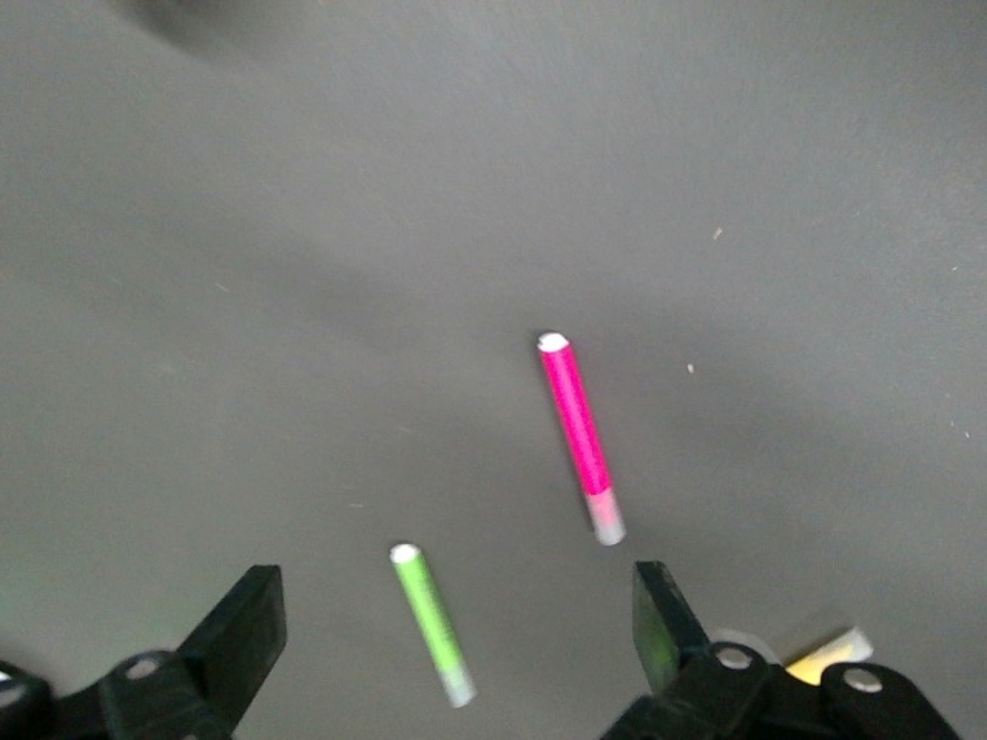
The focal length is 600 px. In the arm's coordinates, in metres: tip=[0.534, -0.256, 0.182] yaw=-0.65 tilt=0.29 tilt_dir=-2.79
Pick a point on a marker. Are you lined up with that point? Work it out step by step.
Marker: at (552, 346)
Where the gripper would land: (532, 379)
Gap right in the picture ≈ 0.012 m
Gap up in the picture ≈ 0.023 m
Picture right, in the arm's axes = (cos(yaw), sin(yaw)) = (cos(-0.65), sin(-0.65)) = (0.796, -0.605)
Picture up, in the arm's axes = (-sin(yaw), cos(yaw)) = (0.605, 0.796)
Move = gap right · picture right + gap up · picture up = 0.012 · (0.796, -0.605) + 0.023 · (0.605, 0.796) = (0.023, 0.011) m
Goal = tip + move = (0.534, -0.256) + (0.023, 0.011) = (0.557, -0.245) m
Distance to move = √(0.023² + 0.011²) = 0.025 m
Lined up (within 0.02 m)? 0.025 ≥ 0.02, so no
